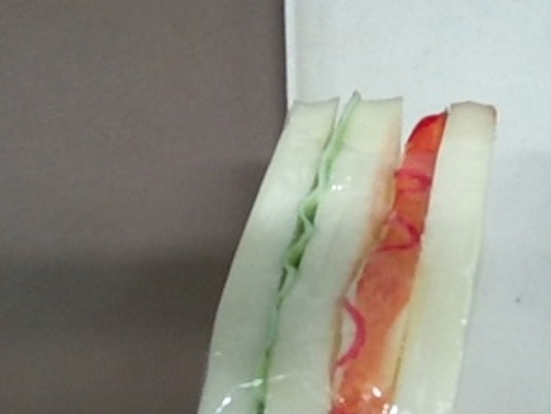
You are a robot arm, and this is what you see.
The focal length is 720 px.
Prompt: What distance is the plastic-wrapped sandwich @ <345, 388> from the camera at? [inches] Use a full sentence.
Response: In camera coordinates, the plastic-wrapped sandwich @ <345, 388> has a depth of 5.0 in.

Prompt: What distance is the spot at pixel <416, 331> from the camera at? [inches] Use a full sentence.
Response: In camera coordinates, the spot at pixel <416, 331> has a depth of 5.2 in.

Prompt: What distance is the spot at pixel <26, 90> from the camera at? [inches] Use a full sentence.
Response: In camera coordinates, the spot at pixel <26, 90> has a depth of 11.3 in.

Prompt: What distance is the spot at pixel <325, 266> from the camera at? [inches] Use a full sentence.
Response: In camera coordinates, the spot at pixel <325, 266> has a depth of 5.5 in.

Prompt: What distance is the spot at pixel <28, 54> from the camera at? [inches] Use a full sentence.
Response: In camera coordinates, the spot at pixel <28, 54> has a depth of 11.2 in.

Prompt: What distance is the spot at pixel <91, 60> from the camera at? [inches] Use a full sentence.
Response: In camera coordinates, the spot at pixel <91, 60> has a depth of 11.1 in.

